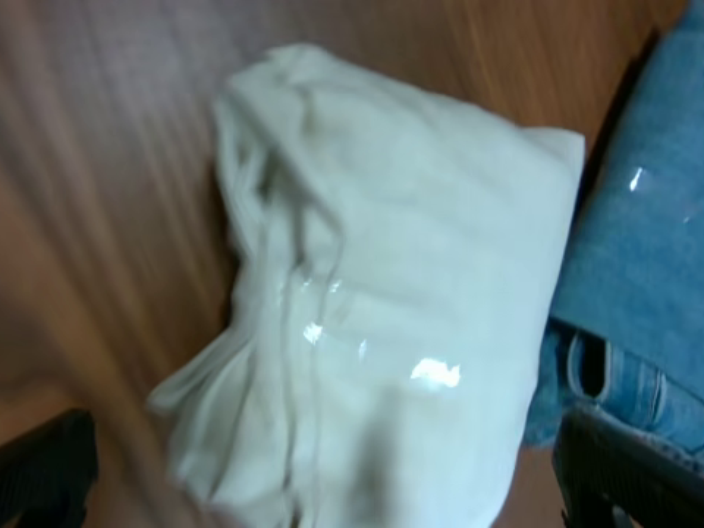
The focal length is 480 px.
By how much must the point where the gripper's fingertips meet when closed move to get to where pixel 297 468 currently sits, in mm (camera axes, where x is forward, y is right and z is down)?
(67, -13, 36)

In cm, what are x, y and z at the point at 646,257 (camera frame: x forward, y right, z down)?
(25.5, 15.3, -0.3)

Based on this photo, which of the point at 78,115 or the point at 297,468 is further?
the point at 78,115

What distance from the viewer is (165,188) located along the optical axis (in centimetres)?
19.9

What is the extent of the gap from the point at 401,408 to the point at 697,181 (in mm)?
209

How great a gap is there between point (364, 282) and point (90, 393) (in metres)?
0.130

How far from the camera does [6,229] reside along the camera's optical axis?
0.588 feet

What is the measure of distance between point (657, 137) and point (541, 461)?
19.6cm

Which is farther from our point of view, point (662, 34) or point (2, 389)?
point (662, 34)

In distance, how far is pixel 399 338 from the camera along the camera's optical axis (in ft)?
0.562

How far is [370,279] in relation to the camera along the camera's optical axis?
162 millimetres

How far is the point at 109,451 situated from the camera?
201 mm

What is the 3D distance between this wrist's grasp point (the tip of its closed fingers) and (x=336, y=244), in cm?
7.1

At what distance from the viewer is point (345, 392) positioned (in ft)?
0.551

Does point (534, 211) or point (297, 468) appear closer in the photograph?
point (297, 468)

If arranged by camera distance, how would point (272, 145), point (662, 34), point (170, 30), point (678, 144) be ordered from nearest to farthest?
point (272, 145)
point (170, 30)
point (678, 144)
point (662, 34)

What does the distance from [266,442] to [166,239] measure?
9.7 centimetres

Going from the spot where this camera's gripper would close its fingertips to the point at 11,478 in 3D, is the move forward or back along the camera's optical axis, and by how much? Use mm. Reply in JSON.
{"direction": "back", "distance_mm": 27}

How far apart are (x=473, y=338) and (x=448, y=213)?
2.00 inches

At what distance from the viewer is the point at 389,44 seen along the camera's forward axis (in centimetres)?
23.0

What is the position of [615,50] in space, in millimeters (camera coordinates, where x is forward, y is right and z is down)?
(280, 151, -123)

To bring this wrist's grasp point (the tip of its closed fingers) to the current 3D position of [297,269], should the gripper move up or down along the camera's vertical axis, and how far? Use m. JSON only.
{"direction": "up", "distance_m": 0.032}

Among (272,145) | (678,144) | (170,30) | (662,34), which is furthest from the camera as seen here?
(662,34)

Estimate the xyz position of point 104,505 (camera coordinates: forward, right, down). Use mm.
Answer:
(203, -109, 107)

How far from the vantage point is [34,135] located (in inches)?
7.07

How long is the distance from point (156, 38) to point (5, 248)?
0.104 meters

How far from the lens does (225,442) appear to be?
0.159 metres
